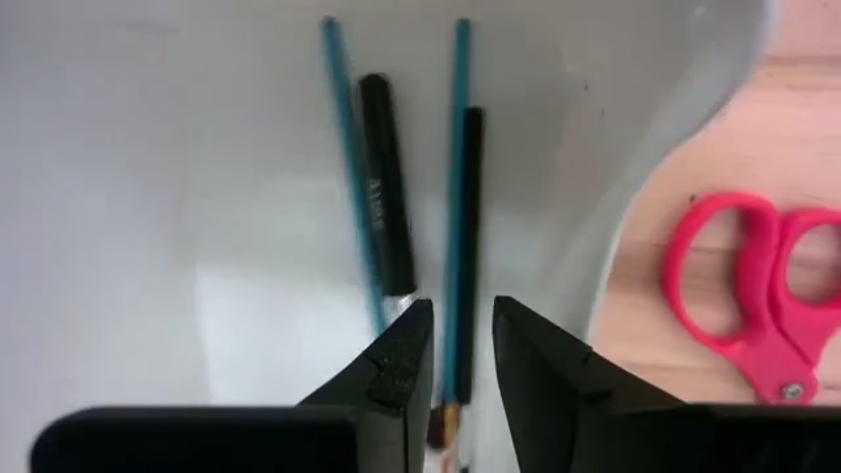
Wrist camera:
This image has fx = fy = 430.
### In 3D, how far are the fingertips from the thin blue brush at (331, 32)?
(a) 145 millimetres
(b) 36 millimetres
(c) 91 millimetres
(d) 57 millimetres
(c)

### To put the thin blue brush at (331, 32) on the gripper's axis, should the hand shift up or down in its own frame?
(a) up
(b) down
(a)

